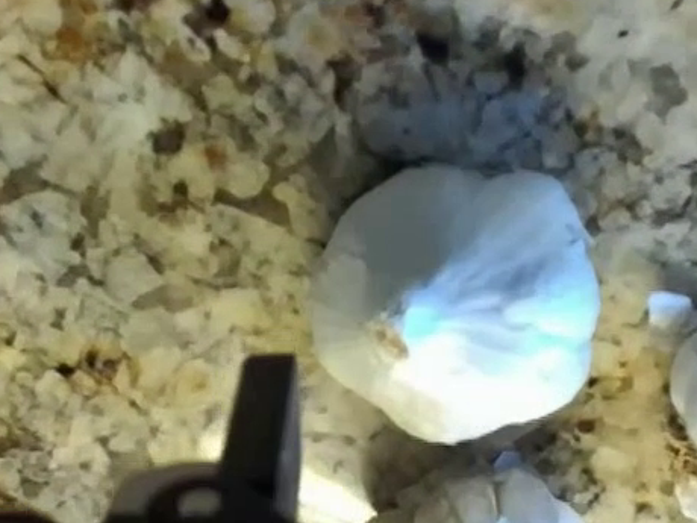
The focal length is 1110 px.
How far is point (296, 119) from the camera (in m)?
0.244
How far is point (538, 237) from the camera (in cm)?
22.4
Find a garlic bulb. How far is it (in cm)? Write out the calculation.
Position in the image: (455, 284)
Edge pixels: (312, 295), (597, 315)
Size in the image = √((597 - 312)² + (315 - 295)²) = 286 px
Actual size ≈ 6.0 cm
Distance = focal length · actual size / size in the image = 1110 · 6.0 / 286 = 23.3 cm
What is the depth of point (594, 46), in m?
0.234
